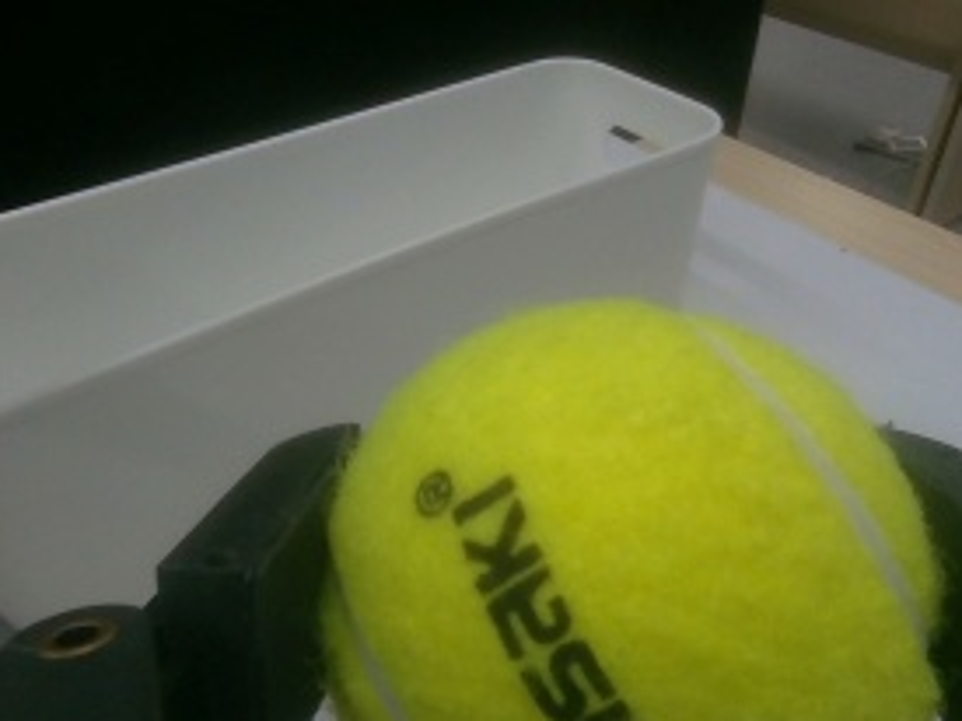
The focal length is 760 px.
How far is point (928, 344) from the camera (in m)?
0.34
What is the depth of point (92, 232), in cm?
24.4
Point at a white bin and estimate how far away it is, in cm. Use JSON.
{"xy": [211, 253], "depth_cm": 26.8}
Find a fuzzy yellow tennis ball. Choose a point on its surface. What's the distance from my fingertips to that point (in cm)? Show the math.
Where the fingertips would meet: pixel (601, 463), depth ≈ 11.2 cm
Fuzzy yellow tennis ball: pixel (631, 596), depth ≈ 5.8 cm
Ahead = object depth − fingertip depth = 5.8 − 11.2 = -5.4 cm
Right of the fingertips ≈ -0.2 cm
Down from the fingertips ≈ 0.7 cm
Total distance = √(ahead² + right² + down²) = √((-5.4)² + (-0.2)² + 0.7²) = 5.4 cm
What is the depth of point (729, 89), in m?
1.34
